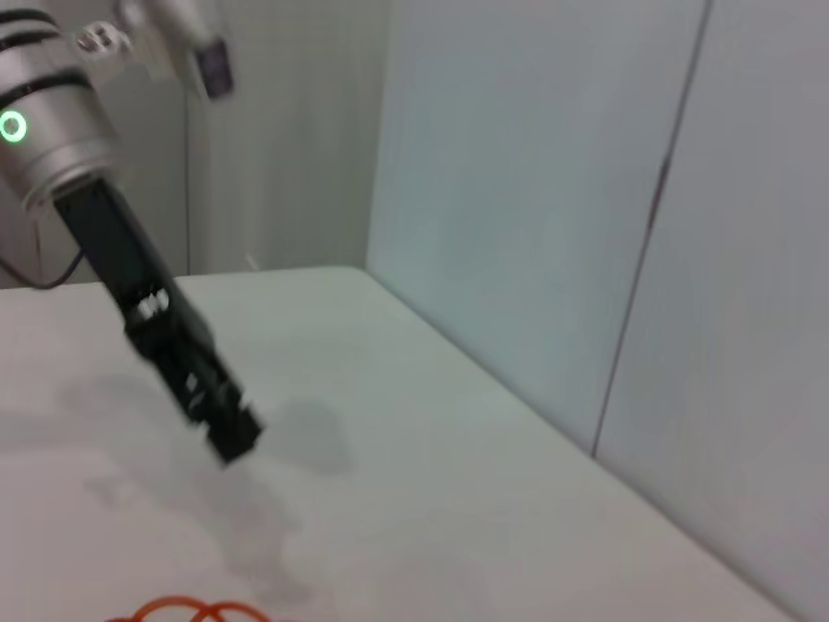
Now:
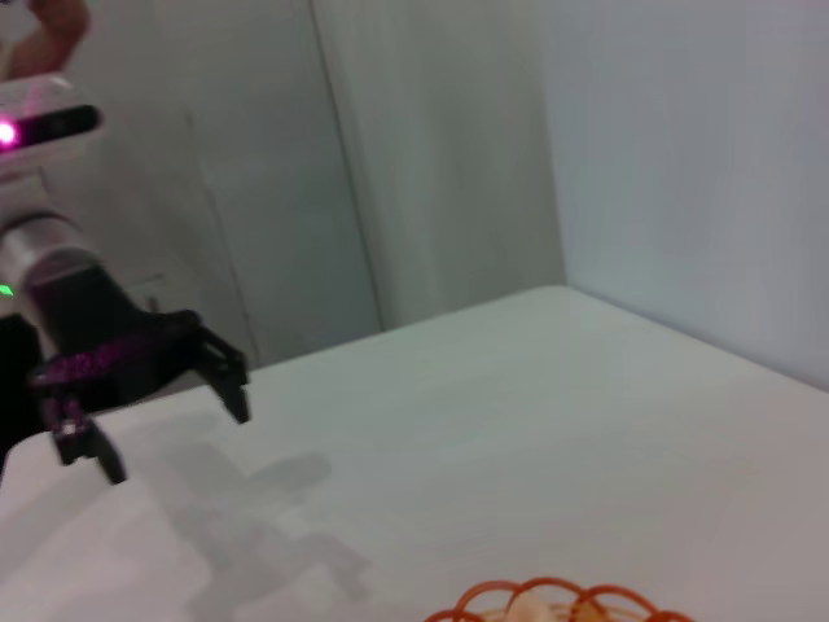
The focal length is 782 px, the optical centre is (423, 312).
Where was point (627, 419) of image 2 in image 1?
[375, 428]
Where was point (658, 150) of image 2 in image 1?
[467, 167]
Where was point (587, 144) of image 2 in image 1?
[406, 139]
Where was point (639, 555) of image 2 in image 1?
[341, 577]
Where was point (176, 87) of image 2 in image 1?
out of view
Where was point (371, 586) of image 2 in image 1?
[51, 577]
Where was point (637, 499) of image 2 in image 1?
[358, 516]
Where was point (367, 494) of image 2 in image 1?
[79, 468]
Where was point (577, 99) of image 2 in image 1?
[405, 91]
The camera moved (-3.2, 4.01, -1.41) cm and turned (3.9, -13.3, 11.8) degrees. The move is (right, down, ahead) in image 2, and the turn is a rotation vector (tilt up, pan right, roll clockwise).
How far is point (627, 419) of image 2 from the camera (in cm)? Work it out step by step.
Match in image 1: (375, 428)
Lens distortion: small
Without the rotation = (375, 428) rotated by (-3.9, 13.3, -11.8) degrees = (589, 474)
Shift in y = 474 - 419 = 55 px
Pixels from centre = 474 - 312 = 162 px
Depth = (focal length * move down - pixels from centre * move ahead) / shift = (782 * 4.01 - 162 * (-1.41)) / 55 = (3135.82 - (-228.42)) / 55 = 3364.24 / 55 = 61.2 cm
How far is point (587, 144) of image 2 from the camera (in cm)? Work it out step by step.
Match in image 1: (406, 139)
Lens distortion: small
Without the rotation = (406, 139) rotated by (-3.9, 13.3, -11.8) degrees = (558, 180)
Shift in y = 180 - 144 = 36 px
Pixels from centre = 180 - 312 = -132 px
Depth = (focal length * move down - pixels from centre * move ahead) / shift = (782 * 4.01 - (-132) * (-1.41)) / 36 = (3135.82 - 186.12) / 36 = 2949.7 / 36 = 81.9 cm
